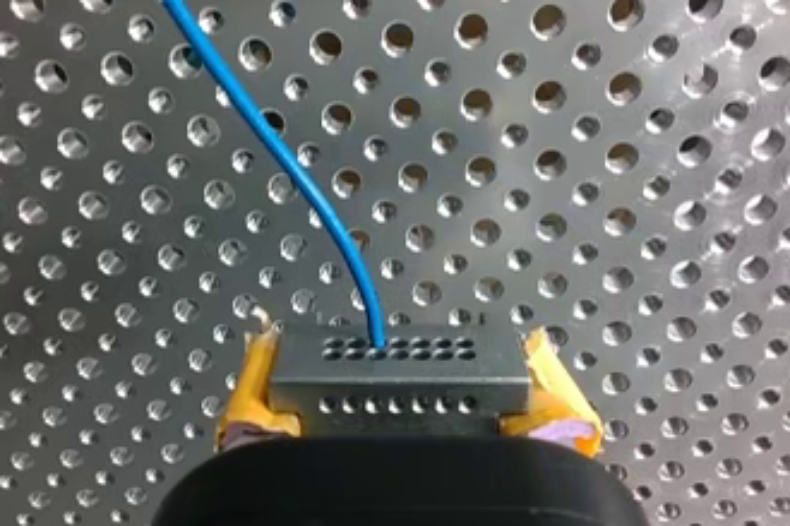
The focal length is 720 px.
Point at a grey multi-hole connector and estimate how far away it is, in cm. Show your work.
Pixel: (435, 385)
Opposite edges: (272, 379), (529, 379)
Size in the image = 529 − 272 = 257 px
Actual size ≈ 4.3 cm
Distance from the camera = focal length × actual size / size in the image = 720 × 4.3 / 257 = 12.0 cm
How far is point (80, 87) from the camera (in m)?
0.209
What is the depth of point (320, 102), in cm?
20.7
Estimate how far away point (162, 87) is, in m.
0.208
